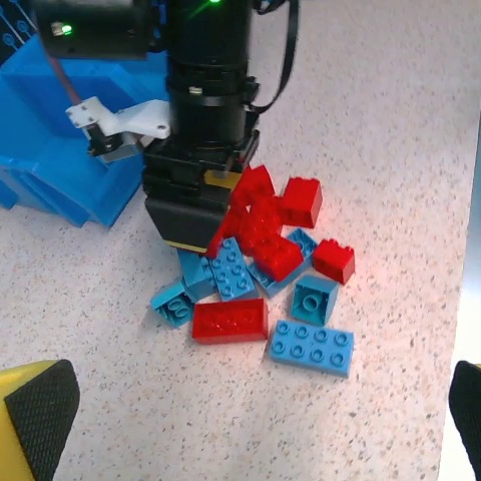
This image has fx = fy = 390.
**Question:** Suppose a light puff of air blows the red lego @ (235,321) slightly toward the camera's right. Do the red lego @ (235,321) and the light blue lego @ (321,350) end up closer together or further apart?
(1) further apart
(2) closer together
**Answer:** (2)

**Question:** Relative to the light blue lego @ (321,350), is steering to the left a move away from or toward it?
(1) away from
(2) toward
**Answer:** (1)

